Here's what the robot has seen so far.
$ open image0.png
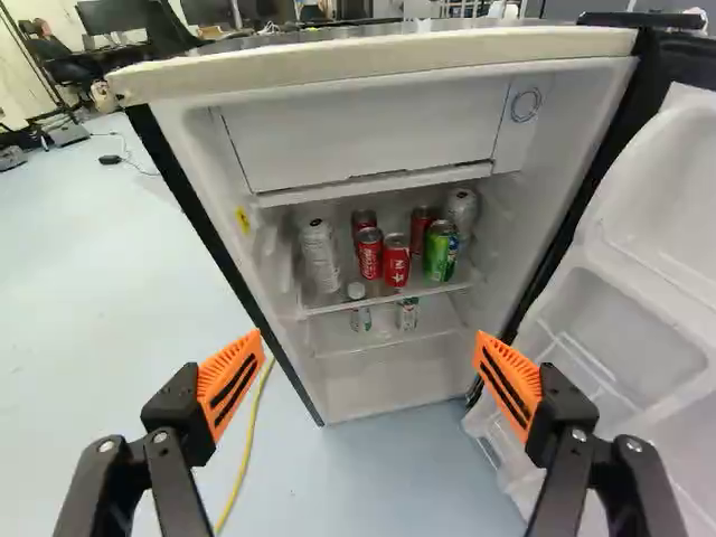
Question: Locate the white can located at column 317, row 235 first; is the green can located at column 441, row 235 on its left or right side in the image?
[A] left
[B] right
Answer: B

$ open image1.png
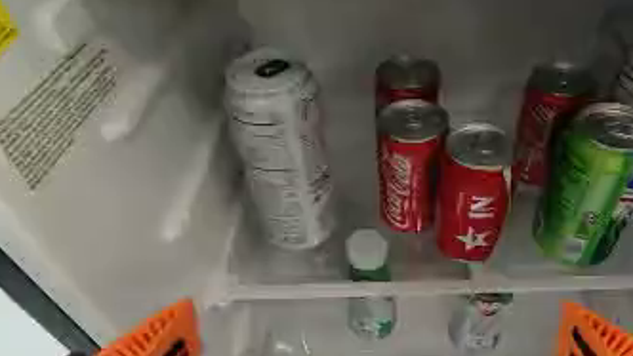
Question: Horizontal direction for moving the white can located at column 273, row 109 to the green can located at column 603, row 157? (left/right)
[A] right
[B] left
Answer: A

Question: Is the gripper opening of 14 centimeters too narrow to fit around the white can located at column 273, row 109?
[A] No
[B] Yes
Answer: A

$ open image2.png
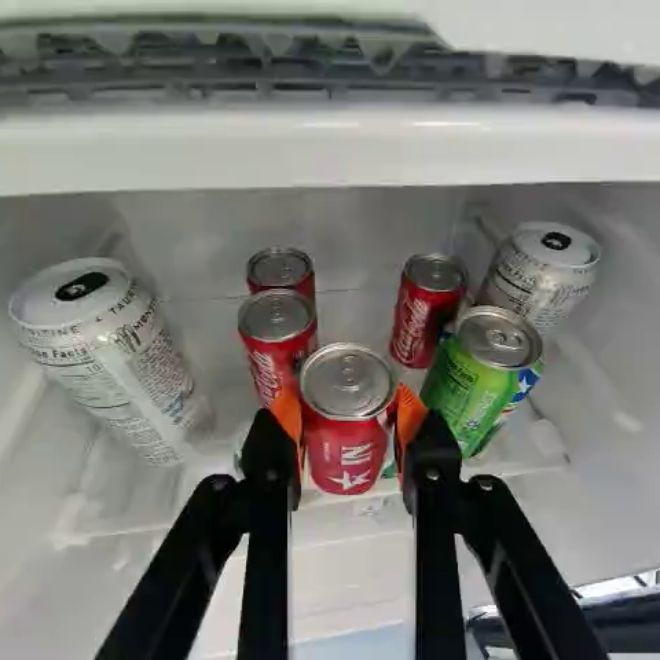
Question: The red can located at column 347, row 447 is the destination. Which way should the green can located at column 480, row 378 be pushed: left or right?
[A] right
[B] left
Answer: B

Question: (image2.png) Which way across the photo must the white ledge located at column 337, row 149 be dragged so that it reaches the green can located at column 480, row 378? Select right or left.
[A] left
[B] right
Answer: B

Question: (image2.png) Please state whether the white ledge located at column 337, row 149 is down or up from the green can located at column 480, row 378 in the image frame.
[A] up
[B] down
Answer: A

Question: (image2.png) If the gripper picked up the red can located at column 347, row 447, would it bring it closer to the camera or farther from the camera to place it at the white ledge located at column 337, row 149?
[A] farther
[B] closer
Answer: B

